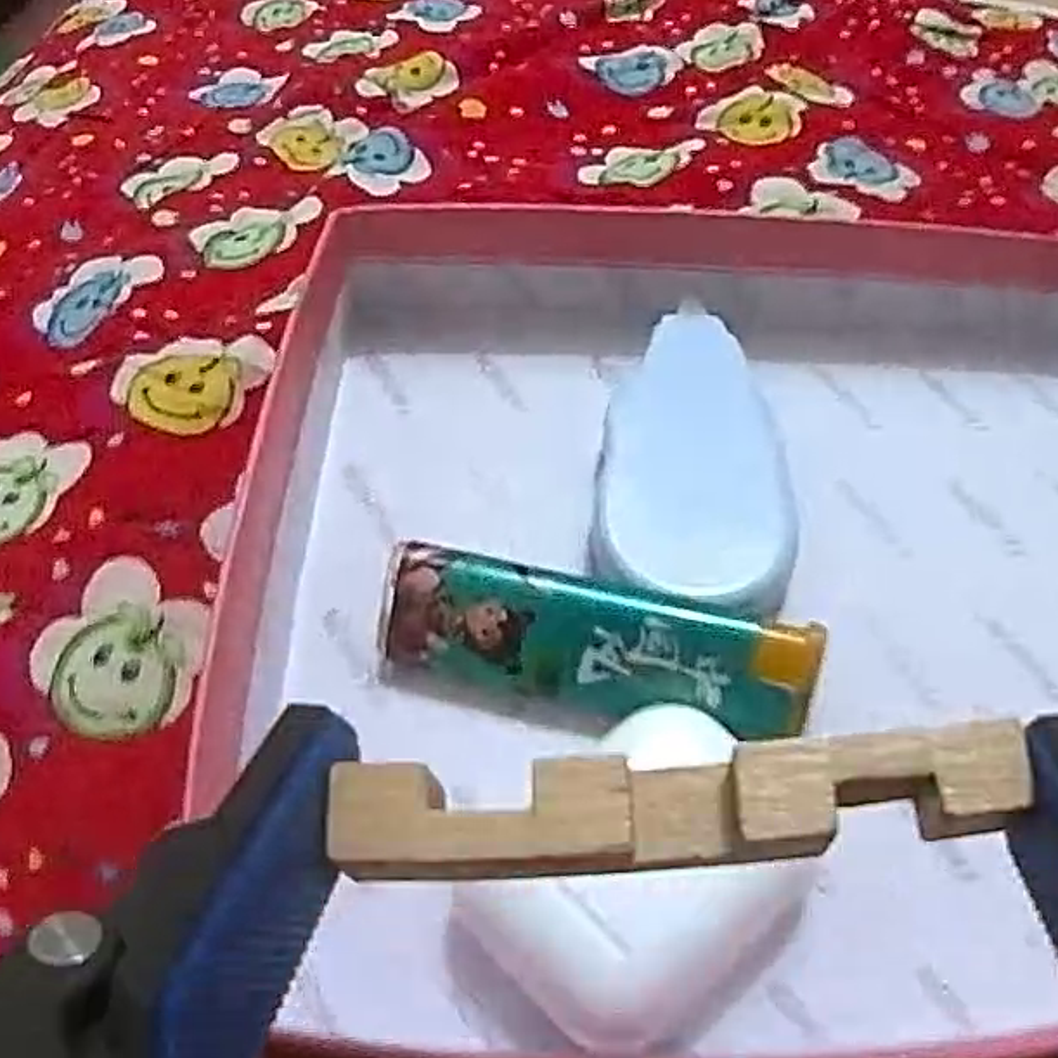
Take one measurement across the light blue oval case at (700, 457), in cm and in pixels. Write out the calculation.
Real size ≈ 3.8 cm
Edge pixels: (604, 443), (787, 471)
Size in pixels = √((787 - 604)² + (471 - 443)²) = 185 px
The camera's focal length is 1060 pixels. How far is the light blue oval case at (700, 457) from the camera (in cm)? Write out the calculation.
Distance = focal length × real size / size in pixels = 1060 × 3.8 / 185 = 21.8 cm
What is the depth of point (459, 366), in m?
0.24
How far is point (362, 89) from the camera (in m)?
0.36
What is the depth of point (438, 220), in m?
0.23
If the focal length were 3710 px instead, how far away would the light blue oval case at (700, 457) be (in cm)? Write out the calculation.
Distance = focal length × real size / size in pixels = 3710 × 3.8 / 185 = 76.2 cm
